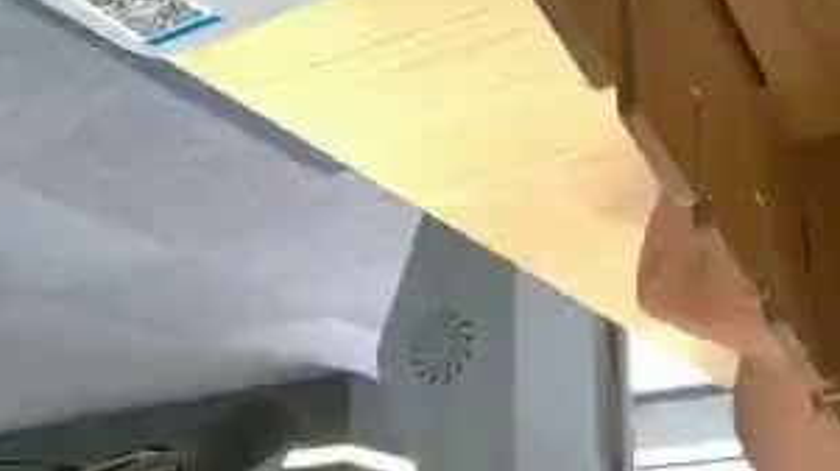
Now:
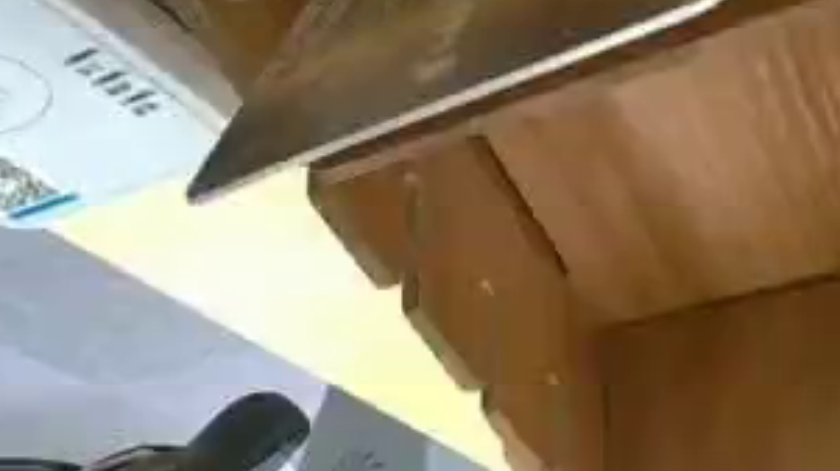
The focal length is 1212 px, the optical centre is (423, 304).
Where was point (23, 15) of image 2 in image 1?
out of view
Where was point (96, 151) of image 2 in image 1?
out of view
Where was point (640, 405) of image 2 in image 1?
out of view
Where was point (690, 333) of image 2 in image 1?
out of view
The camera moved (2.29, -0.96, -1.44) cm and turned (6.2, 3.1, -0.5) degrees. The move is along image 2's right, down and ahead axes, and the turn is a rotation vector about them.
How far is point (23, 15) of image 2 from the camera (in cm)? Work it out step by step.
In image 1: out of view, so can't triangulate
Estimated depth ≈ 23.2 cm
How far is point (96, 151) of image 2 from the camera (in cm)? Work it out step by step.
In image 1: out of view, so can't triangulate
Estimated depth ≈ 27.6 cm
